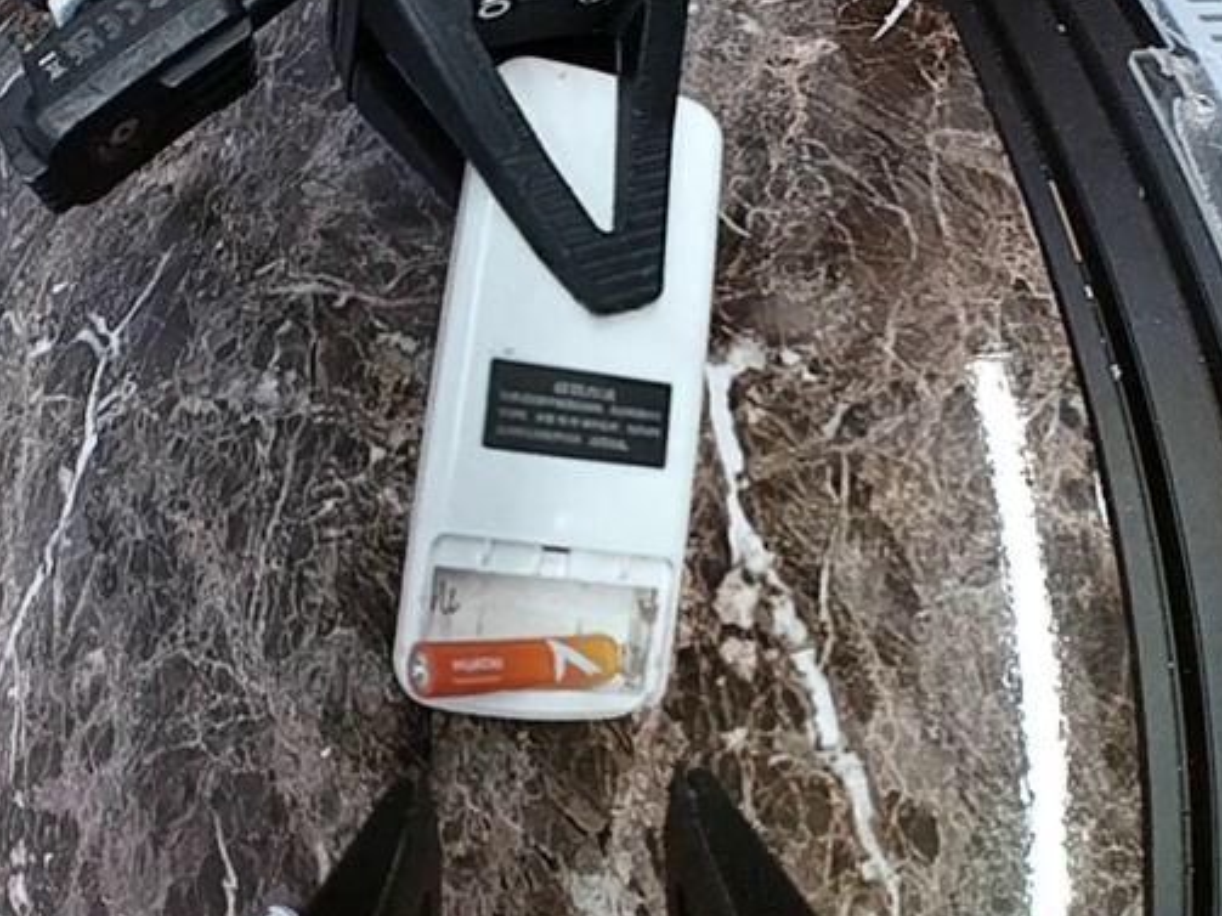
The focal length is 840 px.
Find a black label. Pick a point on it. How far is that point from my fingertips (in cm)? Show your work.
Where the fingertips would meet: at (553, 806), depth ≈ 9.2 cm
Black label: at (545, 411), depth ≈ 15.4 cm
Forward = object depth − fingertip depth = 15.4 − 9.2 = 6.2 cm
Right of the fingertips ≈ 0.0 cm
Down from the fingertips ≈ -4.5 cm
Total distance = √(forward² + right² + down²) = √(6.2² + 0.0² + (-4.5)²) = 7.7 cm
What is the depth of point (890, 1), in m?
0.265
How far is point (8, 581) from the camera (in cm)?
26.8
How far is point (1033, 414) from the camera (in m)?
0.189
